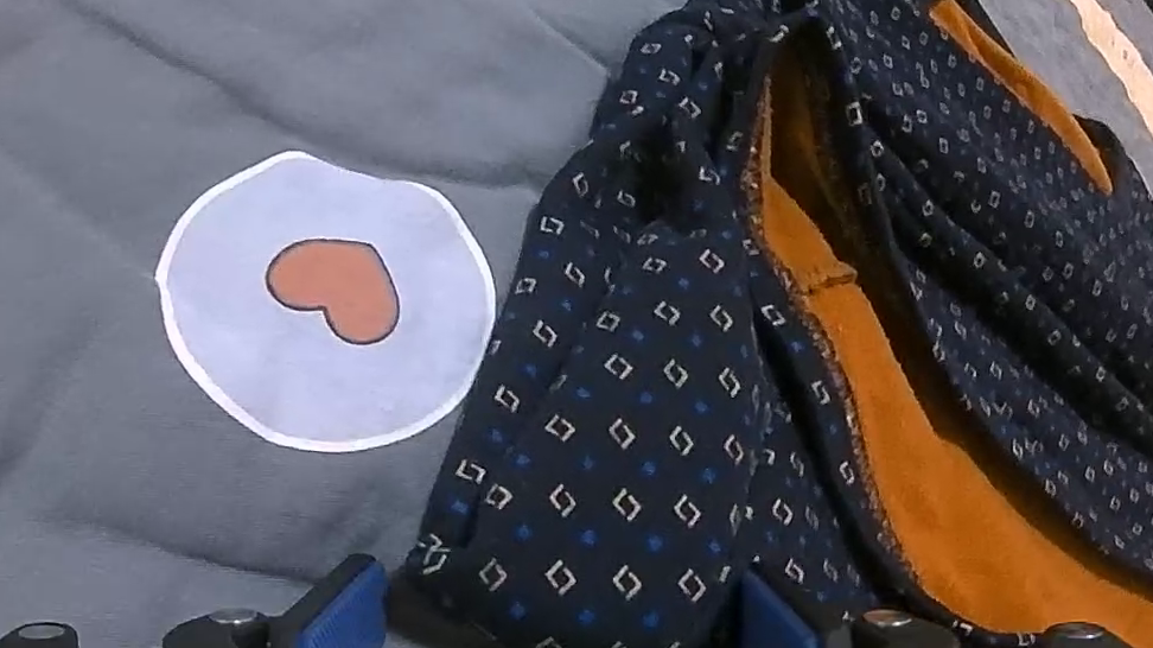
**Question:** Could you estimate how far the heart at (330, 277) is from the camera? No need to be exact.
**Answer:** 17 cm

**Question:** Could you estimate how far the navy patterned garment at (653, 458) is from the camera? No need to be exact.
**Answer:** 16 cm

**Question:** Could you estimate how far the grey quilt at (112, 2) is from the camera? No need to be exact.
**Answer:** 17 cm

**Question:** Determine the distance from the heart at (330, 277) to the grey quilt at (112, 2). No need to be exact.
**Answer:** 9 cm

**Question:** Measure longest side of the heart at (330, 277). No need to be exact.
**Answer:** 3 cm

